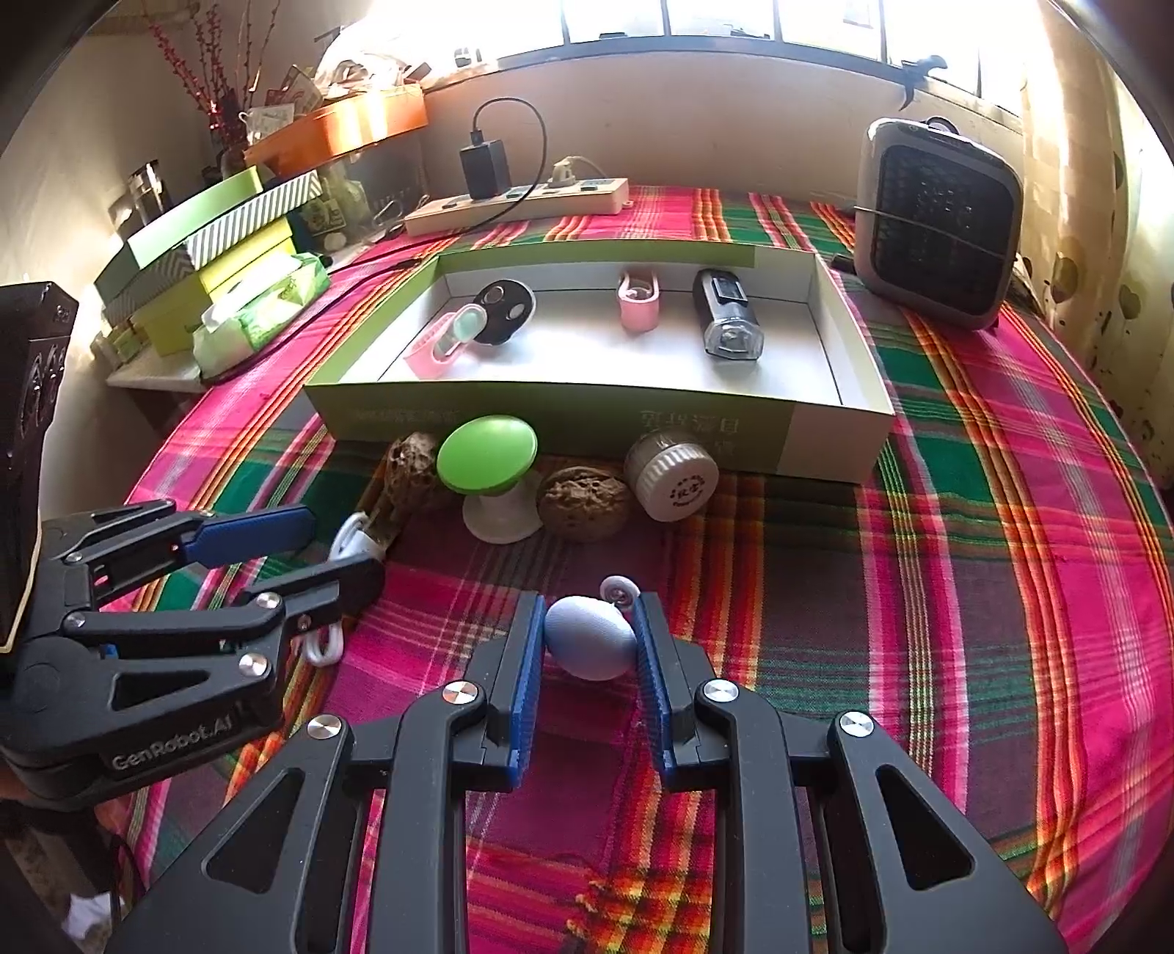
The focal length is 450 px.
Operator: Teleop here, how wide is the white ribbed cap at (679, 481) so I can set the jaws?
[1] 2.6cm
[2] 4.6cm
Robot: 1
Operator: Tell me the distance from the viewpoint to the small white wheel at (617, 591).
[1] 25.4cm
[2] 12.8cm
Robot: 2
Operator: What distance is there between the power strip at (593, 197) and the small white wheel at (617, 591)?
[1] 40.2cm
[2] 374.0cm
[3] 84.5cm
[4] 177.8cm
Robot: 1
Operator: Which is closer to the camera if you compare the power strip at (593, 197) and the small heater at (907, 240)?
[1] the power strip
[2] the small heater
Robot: 2
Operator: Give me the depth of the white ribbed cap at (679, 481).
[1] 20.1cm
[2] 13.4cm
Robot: 2
